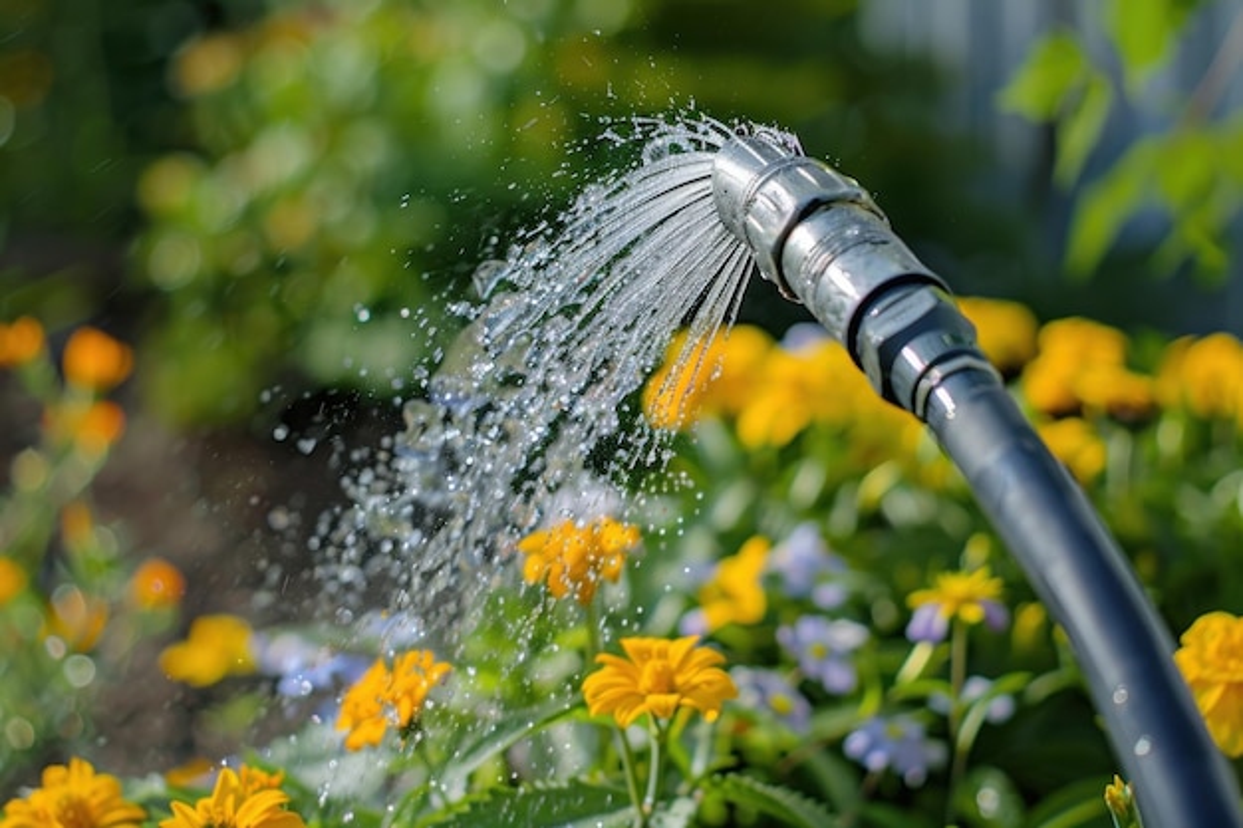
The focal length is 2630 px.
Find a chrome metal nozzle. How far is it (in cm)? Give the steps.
Position in the image: (775, 197)
Edges: (713, 187), (882, 217)
Span in pixels = √((882 - 713)² + (217 - 187)²) = 172 px
Real span ≈ 4.4 cm
Distance = focal length × real span / span in pixels = 2630 × 4.4 / 172 = 67.3 cm
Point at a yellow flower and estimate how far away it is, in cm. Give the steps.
Position in the image: (658, 680)
Edges: (582, 686), (727, 676)
Span in pixels = √((727 - 582)² + (686 - 676)²) = 145 px
Real span ≈ 4.1 cm
Distance = focal length × real span / span in pixels = 2630 × 4.1 / 145 = 74.4 cm
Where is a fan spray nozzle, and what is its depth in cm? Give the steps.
Position in the image: (844, 267)
Edges: (725, 143), (946, 372)
Span in pixels = √((946 - 725)² + (372 - 143)²) = 318 px
Real span ≈ 7.8 cm
Distance = focal length × real span / span in pixels = 2630 × 7.8 / 318 = 64.5 cm
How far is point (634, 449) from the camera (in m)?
0.842
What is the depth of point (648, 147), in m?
0.811
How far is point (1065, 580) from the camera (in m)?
0.590
